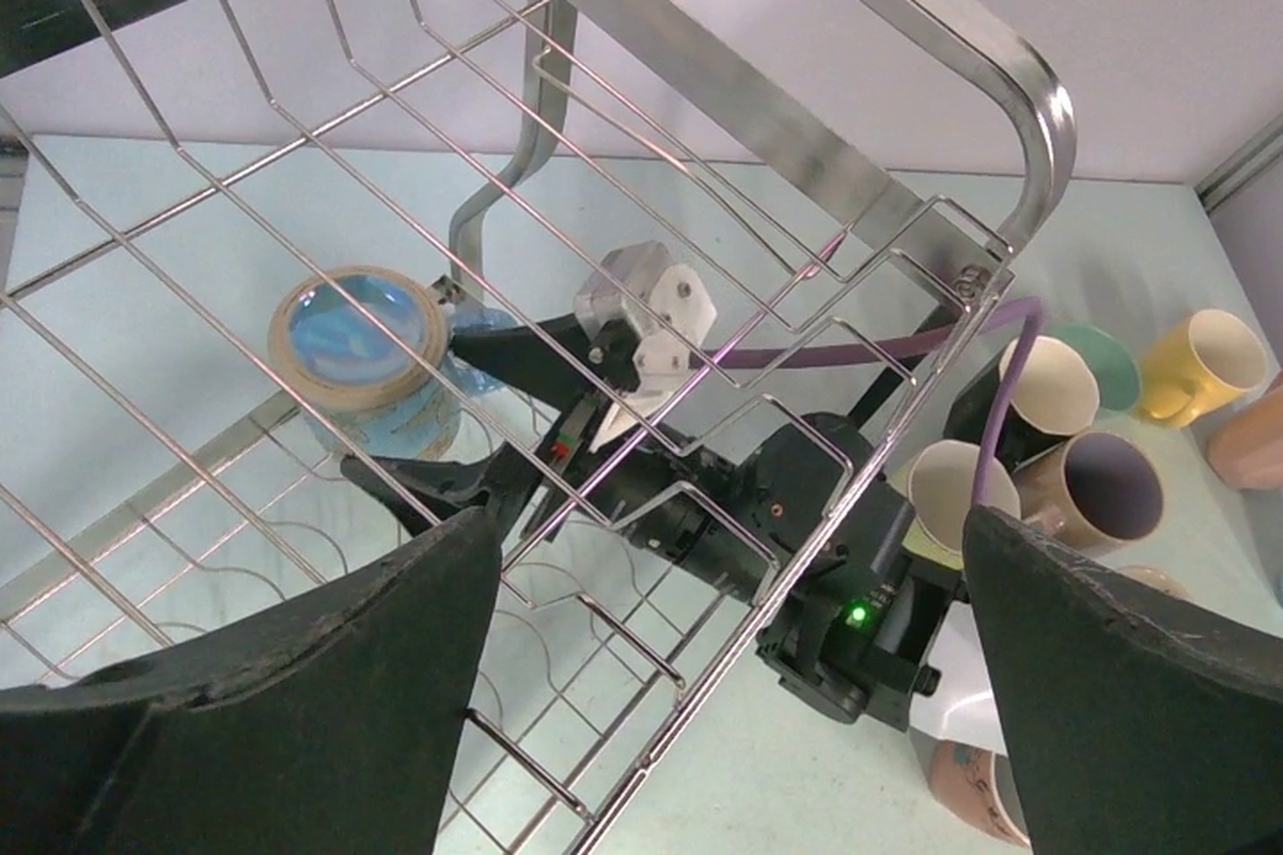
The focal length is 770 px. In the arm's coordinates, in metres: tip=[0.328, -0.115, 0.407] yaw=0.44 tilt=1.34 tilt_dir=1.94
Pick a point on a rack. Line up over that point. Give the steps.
Rack: pixel (116, 551)
Spot straight below the gripper: (583, 714)
Gap right in the picture ≈ -0.267 m
Gap up in the picture ≈ 0.075 m
Picture right, in the arm's axes = (cos(yaw), sin(yaw)) = (cos(0.44), sin(0.44)) = (0.905, 0.426)
Picture up, in the arm's axes = (-sin(yaw), cos(yaw)) = (-0.426, 0.905)
Move = gap right × picture right + gap up × picture up = -0.267 × (0.905, 0.426) + 0.075 × (-0.426, 0.905) = (-0.274, -0.046) m
New position = tip + move = (0.328, -0.115) + (-0.274, -0.046) = (0.054, -0.161) m
Length of the move = √((-0.274)² + (-0.046)²) = 0.278 m
Lined up already (within 0.02 m)? 0.278 ≥ 0.02, so no
